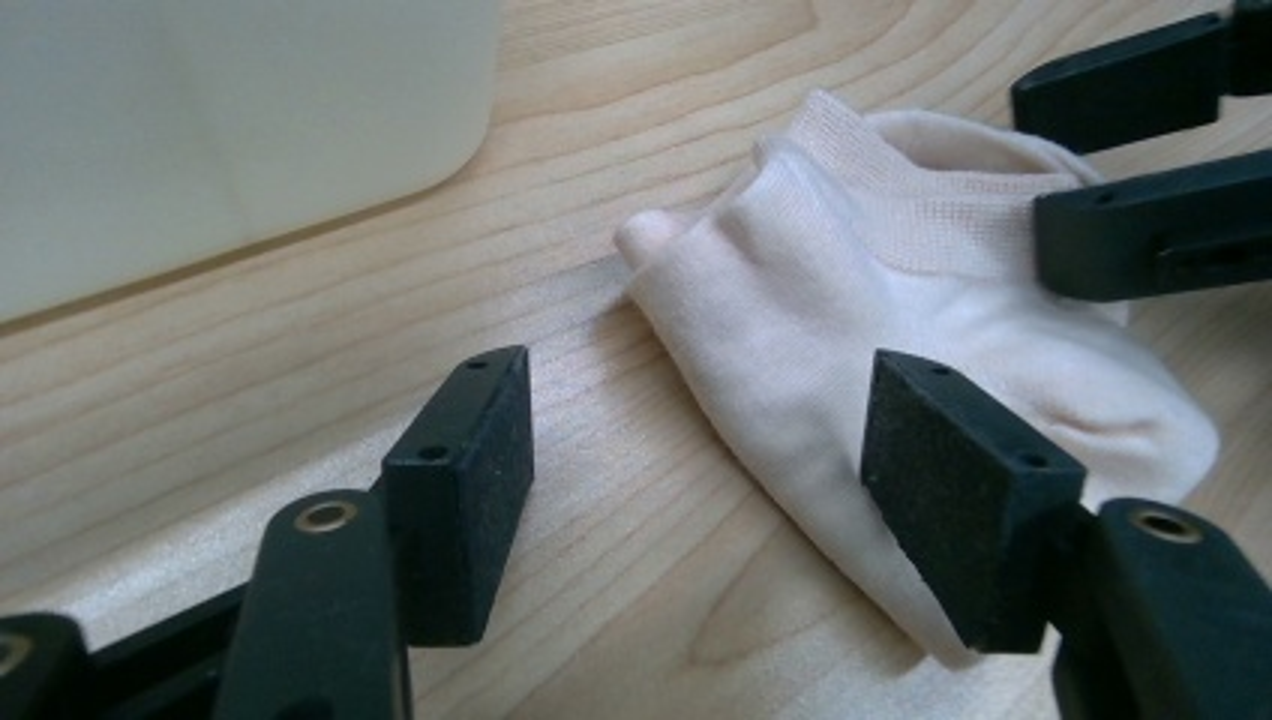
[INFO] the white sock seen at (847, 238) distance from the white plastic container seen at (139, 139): 108 millimeters
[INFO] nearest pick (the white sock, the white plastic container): The white plastic container
